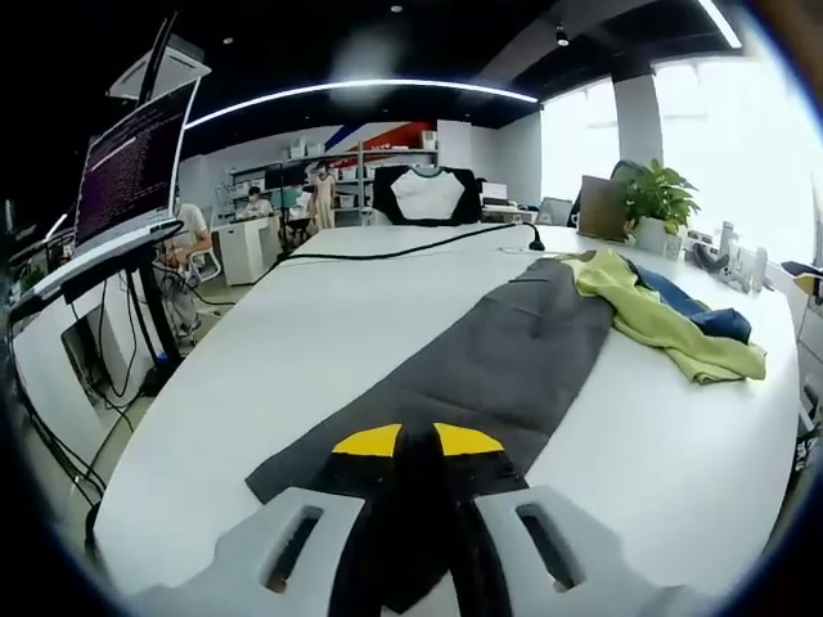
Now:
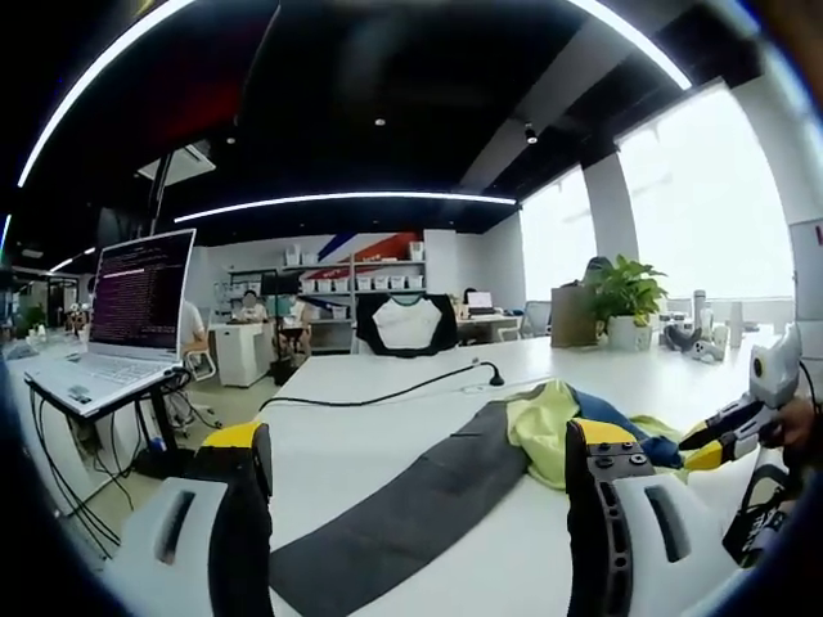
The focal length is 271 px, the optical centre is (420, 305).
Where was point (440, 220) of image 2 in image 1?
[455, 111]
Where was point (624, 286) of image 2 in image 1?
[658, 189]
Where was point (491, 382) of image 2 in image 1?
[531, 246]
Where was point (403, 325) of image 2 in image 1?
[423, 197]
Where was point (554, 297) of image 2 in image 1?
[584, 185]
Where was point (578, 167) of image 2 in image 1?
[608, 79]
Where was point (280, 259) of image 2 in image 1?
[285, 153]
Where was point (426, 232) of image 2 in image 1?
[439, 122]
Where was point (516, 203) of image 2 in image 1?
[537, 102]
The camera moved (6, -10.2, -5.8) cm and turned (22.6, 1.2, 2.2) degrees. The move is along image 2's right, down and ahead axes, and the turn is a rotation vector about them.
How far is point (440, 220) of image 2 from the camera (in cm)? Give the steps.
Match in image 1: (455, 111)
Lens distortion: too large to triangulate
Estimated depth ≈ 547.9 cm
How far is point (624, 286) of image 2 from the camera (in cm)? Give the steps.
Match in image 1: (658, 189)
Lens distortion: too large to triangulate
Estimated depth ≈ 79.9 cm
